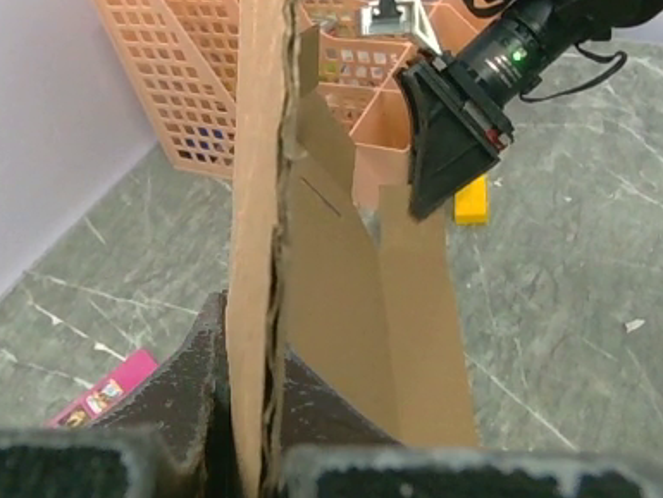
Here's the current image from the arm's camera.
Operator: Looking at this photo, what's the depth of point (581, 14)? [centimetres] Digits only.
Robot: 48.3
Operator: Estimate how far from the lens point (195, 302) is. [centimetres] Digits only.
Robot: 66.6
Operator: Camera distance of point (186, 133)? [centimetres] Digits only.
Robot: 75.2
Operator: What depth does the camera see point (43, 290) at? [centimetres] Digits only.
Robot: 72.1
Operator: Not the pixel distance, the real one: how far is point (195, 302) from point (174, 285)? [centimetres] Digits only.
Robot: 3.7
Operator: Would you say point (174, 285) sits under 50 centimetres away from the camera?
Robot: No
